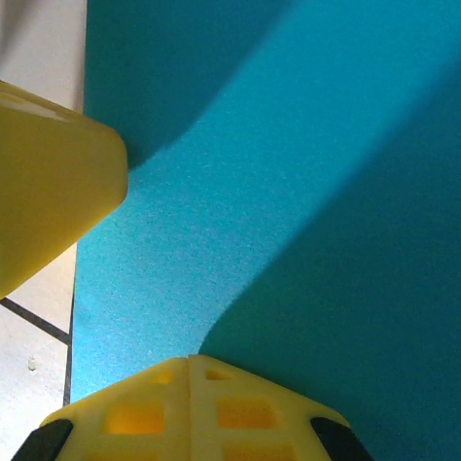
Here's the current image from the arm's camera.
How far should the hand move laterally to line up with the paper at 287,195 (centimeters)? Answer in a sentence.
Centering the tool tip on the paper at 287,195 calls for a sideways translation of 1.9 centimeters to the right.
